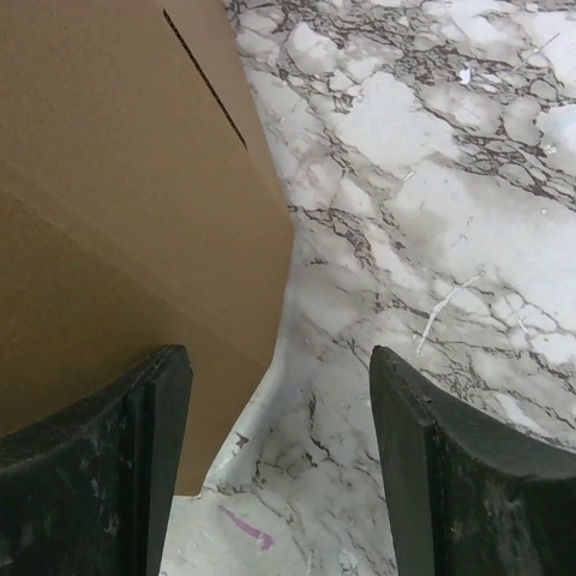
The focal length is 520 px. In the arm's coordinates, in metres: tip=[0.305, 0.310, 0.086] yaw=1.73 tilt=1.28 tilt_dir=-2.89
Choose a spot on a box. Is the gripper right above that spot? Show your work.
Box: pixel (40, 228)
Spot straight below the gripper: (333, 401)
Error right in the picture ≈ -0.030 m
Error up in the picture ≈ 0.013 m
Picture right, in the arm's axes = (cos(yaw), sin(yaw)) = (cos(1.73), sin(1.73)) = (-0.159, 0.987)
Picture up, in the arm's axes = (-sin(yaw), cos(yaw)) = (-0.987, -0.159)
Move = error right × picture right + error up × picture up = -0.030 × (-0.159, 0.987) + 0.013 × (-0.987, -0.159) = (-0.008, -0.032) m
Target = tip + move = (0.305, 0.310) + (-0.008, -0.032) = (0.297, 0.278) m
Distance to move = √((-0.008)² + (-0.032)²) = 0.033 m
Lined up (within 0.02 m)? 0.033 ≥ 0.02, so no
